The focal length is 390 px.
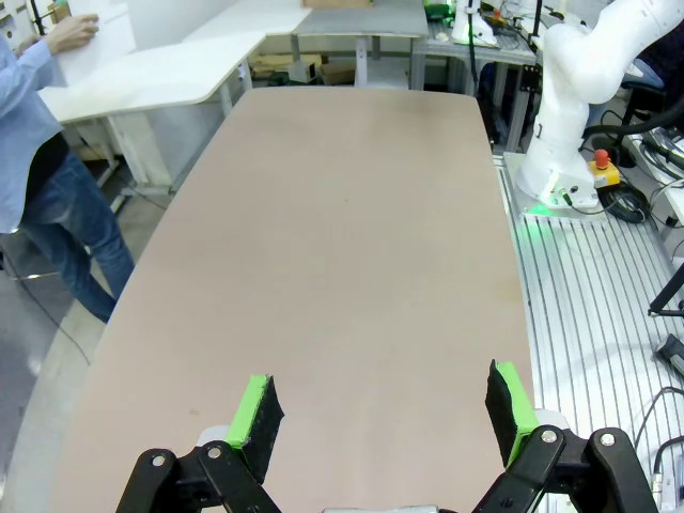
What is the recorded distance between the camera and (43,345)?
148.7 centimetres

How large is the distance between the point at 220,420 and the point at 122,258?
3.340 ft

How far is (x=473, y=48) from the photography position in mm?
1630

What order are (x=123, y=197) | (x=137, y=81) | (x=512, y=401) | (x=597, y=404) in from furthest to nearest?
(x=123, y=197), (x=137, y=81), (x=597, y=404), (x=512, y=401)

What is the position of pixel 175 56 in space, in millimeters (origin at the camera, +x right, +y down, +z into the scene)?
(-684, -851, 1327)

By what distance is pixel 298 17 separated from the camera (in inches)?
71.46

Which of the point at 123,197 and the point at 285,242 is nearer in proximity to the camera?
the point at 285,242

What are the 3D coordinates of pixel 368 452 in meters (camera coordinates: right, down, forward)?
(0.028, 0.209, 0.394)

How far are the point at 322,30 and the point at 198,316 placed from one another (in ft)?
5.32

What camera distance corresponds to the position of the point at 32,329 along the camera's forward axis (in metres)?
1.54

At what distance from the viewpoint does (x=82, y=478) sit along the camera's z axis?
360mm

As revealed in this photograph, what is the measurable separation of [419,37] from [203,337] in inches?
66.93

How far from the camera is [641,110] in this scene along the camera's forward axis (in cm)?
182.5

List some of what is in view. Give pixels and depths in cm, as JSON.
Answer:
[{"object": "bare tabletop", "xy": [343, 245], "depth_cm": 59.0}]

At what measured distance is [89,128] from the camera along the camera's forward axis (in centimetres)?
211.0

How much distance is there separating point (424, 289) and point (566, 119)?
520mm

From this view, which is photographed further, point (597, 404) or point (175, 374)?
point (597, 404)

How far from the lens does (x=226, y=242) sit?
1.986 ft
